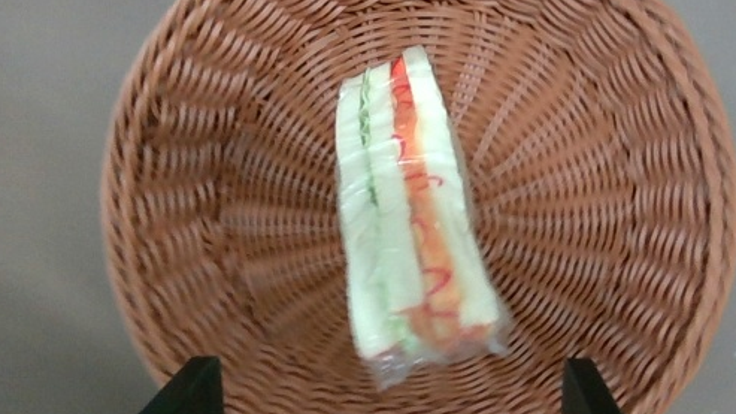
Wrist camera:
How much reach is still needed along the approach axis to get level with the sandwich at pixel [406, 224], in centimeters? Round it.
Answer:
Around 5 centimeters
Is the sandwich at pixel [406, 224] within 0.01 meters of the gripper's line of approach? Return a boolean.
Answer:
False
